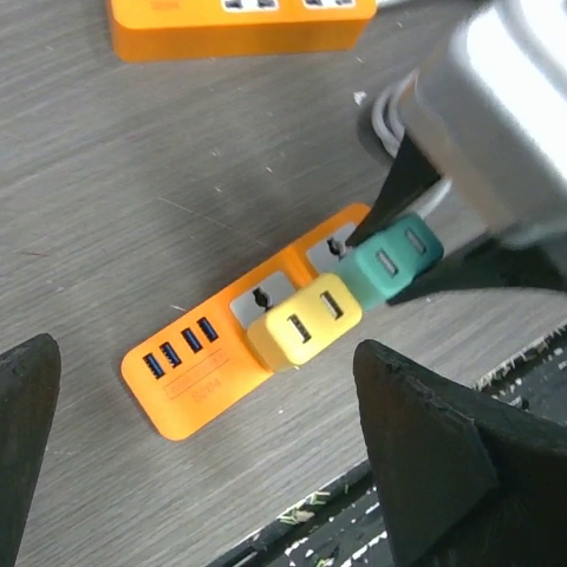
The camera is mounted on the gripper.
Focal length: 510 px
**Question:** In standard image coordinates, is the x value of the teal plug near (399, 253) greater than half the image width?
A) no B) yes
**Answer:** B) yes

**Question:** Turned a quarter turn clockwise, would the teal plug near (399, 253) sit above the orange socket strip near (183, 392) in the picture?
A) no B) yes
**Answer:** A) no

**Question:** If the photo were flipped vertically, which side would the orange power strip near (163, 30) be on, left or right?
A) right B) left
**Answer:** B) left

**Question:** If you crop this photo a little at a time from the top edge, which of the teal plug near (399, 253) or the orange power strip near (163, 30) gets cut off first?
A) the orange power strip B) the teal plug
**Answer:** A) the orange power strip

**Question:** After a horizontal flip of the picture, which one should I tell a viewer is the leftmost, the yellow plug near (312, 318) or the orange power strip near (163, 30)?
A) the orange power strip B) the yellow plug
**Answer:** B) the yellow plug

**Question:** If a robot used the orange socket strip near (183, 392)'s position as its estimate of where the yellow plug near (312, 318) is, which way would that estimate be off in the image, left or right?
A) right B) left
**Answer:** B) left

